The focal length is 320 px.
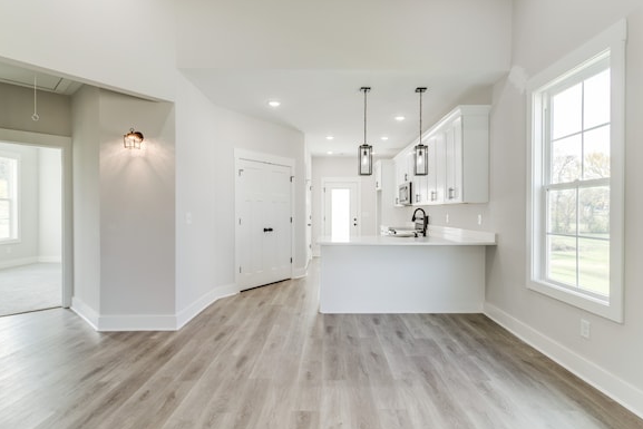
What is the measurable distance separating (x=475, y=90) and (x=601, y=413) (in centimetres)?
325

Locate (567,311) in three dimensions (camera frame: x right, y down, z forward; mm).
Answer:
(1916, 754, 2431)

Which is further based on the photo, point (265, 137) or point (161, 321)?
point (265, 137)

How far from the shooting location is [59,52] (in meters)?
2.66

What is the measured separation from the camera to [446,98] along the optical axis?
401 centimetres

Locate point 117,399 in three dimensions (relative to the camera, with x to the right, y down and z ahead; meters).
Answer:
(-1.31, 1.20, 2.14)

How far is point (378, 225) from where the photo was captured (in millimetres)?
8427

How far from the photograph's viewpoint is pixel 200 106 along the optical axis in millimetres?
3988

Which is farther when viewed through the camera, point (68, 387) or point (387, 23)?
point (387, 23)

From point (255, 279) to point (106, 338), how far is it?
2206mm

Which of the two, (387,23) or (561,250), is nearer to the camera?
(561,250)

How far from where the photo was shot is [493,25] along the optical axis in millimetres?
3222

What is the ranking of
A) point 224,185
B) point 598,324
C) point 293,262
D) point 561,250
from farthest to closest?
point 293,262, point 224,185, point 561,250, point 598,324

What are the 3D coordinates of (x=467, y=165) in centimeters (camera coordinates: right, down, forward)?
(166, -55, 360)

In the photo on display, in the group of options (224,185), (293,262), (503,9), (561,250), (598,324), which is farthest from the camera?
(293,262)

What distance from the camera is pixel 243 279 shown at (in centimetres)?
493

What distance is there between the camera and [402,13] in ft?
10.7

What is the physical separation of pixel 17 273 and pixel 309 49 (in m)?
7.04

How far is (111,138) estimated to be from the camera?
3360 mm

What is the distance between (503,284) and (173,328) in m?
3.47

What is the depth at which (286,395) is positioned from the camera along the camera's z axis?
6.97ft

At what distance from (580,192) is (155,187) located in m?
3.80

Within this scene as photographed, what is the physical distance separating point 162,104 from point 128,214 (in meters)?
1.18
